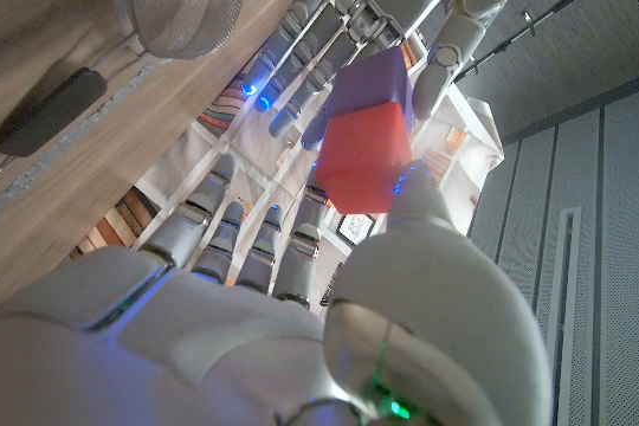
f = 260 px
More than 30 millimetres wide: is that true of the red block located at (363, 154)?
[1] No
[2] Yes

[2] Yes

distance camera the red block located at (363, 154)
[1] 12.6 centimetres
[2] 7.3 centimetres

[1] 12.6 centimetres

